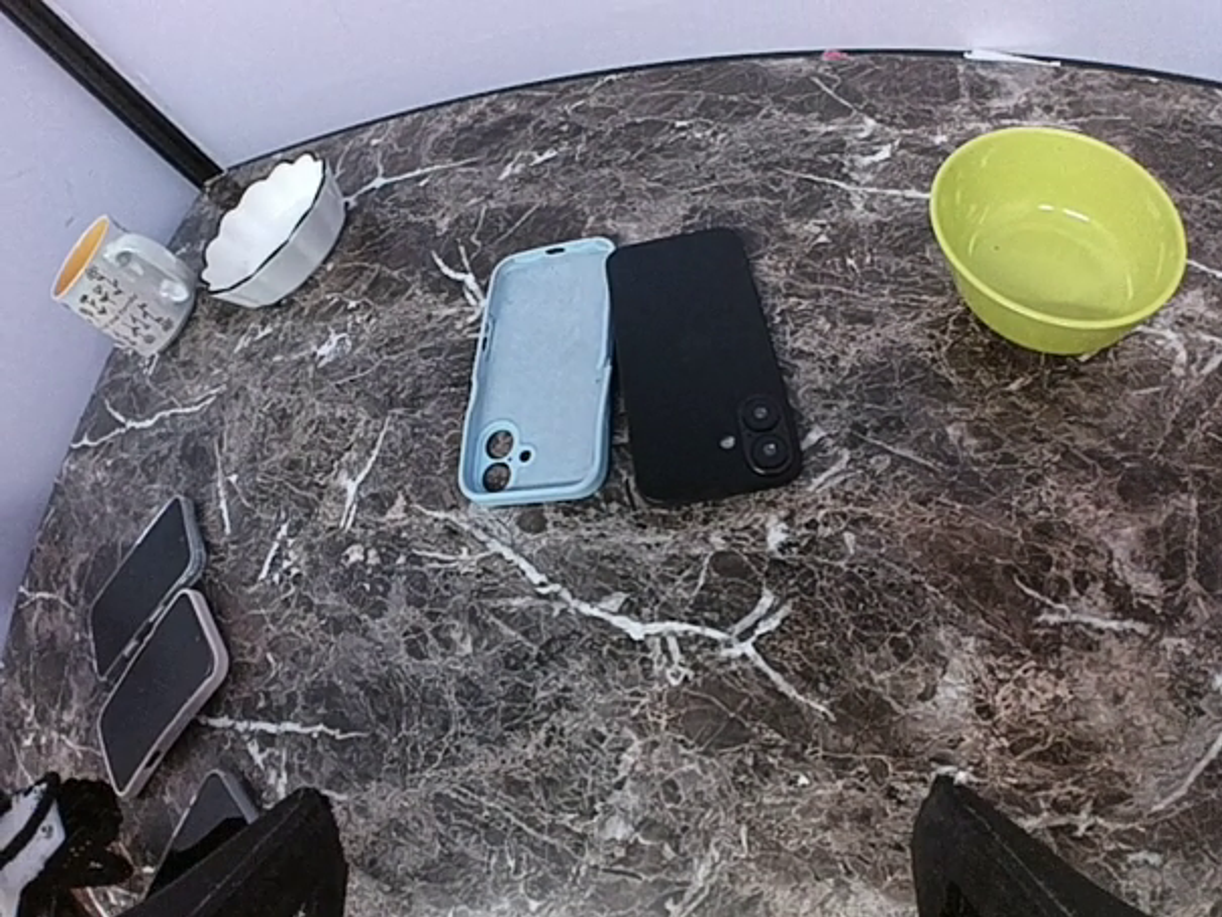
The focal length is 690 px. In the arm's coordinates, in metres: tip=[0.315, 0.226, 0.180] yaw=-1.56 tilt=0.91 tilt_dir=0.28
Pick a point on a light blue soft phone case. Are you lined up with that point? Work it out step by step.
Light blue soft phone case: at (536, 433)
Spot straight below the gripper: (776, 796)
Error right in the image ≈ -0.105 m
Error up in the image ≈ 0.170 m
Image right, in the arm's axes = (cos(yaw), sin(yaw)) = (cos(-1.56), sin(-1.56)) = (0.011, -1.000)
Image up, in the arm's axes = (-sin(yaw), cos(yaw)) = (1.000, 0.011)
Move = error right × image right + error up × image up = -0.105 × (0.011, -1.000) + 0.170 × (1.000, 0.011) = (0.169, 0.107) m
New position = tip + move = (0.315, 0.226) + (0.169, 0.107) = (0.484, 0.333) m
Distance to move = √(0.169² + 0.107²) = 0.200 m
Lined up (within 0.02 m)? 0.200 ≥ 0.02, so no
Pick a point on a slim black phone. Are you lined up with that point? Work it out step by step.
Slim black phone: at (176, 667)
Spot straight below the gripper: (776, 796)
Error right in the image ≈ -0.356 m
Error up in the image ≈ 0.053 m
Image right, in the arm's axes = (cos(yaw), sin(yaw)) = (cos(-1.56), sin(-1.56)) = (0.011, -1.000)
Image up, in the arm's axes = (-sin(yaw), cos(yaw)) = (1.000, 0.011)
Move = error right × image right + error up × image up = -0.356 × (0.011, -1.000) + 0.053 × (1.000, 0.011) = (0.049, 0.357) m
New position = tip + move = (0.315, 0.226) + (0.049, 0.357) = (0.364, 0.583) m
Distance to move = √(0.049² + 0.357²) = 0.360 m
Lined up (within 0.02 m)? 0.360 ≥ 0.02, so no
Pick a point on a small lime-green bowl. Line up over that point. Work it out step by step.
Small lime-green bowl: at (1061, 237)
Spot straight below the gripper: (776, 796)
Error right in the image ≈ 0.162 m
Error up in the image ≈ 0.224 m
Image right, in the arm's axes = (cos(yaw), sin(yaw)) = (cos(-1.56), sin(-1.56)) = (0.011, -1.000)
Image up, in the arm's axes = (-sin(yaw), cos(yaw)) = (1.000, 0.011)
Move = error right × image right + error up × image up = 0.162 × (0.011, -1.000) + 0.224 × (1.000, 0.011) = (0.226, -0.160) m
New position = tip + move = (0.315, 0.226) + (0.226, -0.160) = (0.541, 0.066) m
Distance to move = √(0.226² + (-0.160)²) = 0.277 m
Lined up already (within 0.02 m)? 0.277 ≥ 0.02, so no
